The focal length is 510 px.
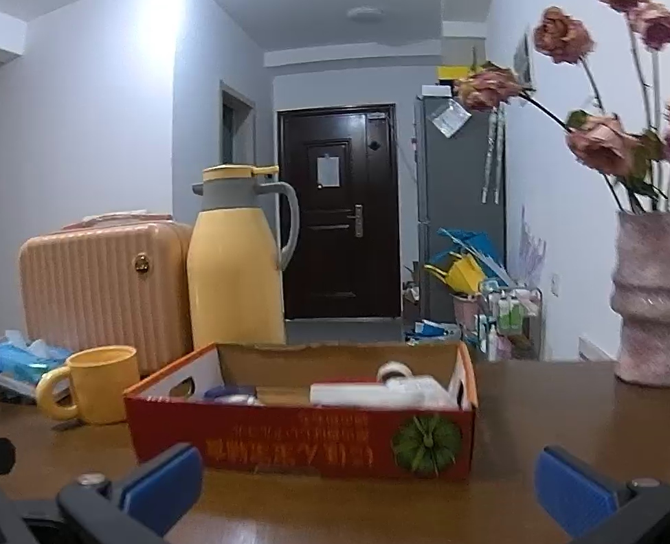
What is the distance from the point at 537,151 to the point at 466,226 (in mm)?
995

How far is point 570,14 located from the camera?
1.51 m

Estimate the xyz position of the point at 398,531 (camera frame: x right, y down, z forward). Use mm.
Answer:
(45, 189, 337)

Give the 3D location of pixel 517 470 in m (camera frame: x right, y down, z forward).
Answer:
(0.165, 0.178, 0.416)

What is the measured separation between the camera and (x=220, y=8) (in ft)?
11.83

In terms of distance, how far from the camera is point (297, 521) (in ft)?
1.18

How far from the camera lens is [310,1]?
11.951 feet

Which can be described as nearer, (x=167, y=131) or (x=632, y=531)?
(x=632, y=531)

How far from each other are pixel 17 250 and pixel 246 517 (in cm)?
362.5

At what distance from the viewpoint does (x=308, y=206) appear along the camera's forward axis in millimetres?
5105

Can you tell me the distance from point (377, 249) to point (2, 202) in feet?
11.27

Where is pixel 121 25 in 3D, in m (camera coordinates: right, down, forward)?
(-1.437, -1.681, 2.943)

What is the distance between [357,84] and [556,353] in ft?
12.46

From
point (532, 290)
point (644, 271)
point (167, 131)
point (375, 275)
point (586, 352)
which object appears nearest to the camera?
point (644, 271)

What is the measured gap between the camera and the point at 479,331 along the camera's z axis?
2.50m

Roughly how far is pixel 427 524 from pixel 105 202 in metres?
3.18

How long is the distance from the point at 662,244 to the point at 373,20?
4.08m

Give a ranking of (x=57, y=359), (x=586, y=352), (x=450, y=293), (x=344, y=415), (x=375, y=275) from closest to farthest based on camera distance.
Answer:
(x=344, y=415) → (x=57, y=359) → (x=586, y=352) → (x=450, y=293) → (x=375, y=275)

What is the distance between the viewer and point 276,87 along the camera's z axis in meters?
5.05

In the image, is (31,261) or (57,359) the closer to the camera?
(57,359)

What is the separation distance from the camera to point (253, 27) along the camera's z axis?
13.490 ft

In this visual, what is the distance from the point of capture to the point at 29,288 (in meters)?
0.75

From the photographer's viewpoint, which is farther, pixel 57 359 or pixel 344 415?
pixel 57 359
